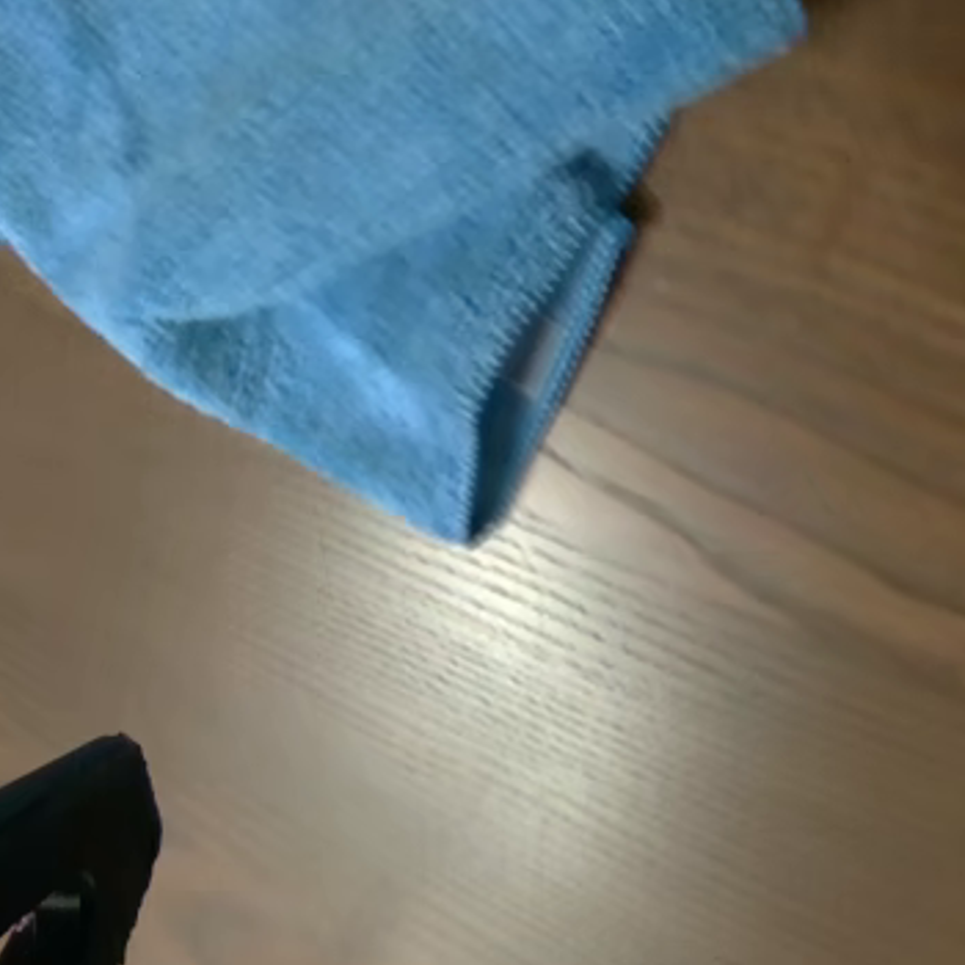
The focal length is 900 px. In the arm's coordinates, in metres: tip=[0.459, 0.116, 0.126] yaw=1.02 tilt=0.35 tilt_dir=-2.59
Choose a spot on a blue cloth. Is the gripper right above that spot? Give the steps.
Blue cloth: pixel (301, 175)
Spot straight below the gripper: (750, 477)
Offset right in the image ~ -0.109 m
Offset up in the image ~ 0.073 m
Image right, in the arm's axes = (cos(yaw), sin(yaw)) = (cos(1.02), sin(1.02)) = (0.523, 0.852)
Image up, in the arm's axes = (-sin(yaw), cos(yaw)) = (-0.852, 0.523)
Move = offset right * image right + offset up * image up = -0.109 * (0.523, 0.852) + 0.073 * (-0.852, 0.523) = (-0.119, -0.055) m
New position = tip + move = (0.459, 0.116) + (-0.119, -0.055) = (0.340, 0.061) m
Distance to move = sqrt((-0.119)**2 + (-0.055)**2) = 0.131 m
Lined up (within 0.02 m)? 0.131 >= 0.02, so no
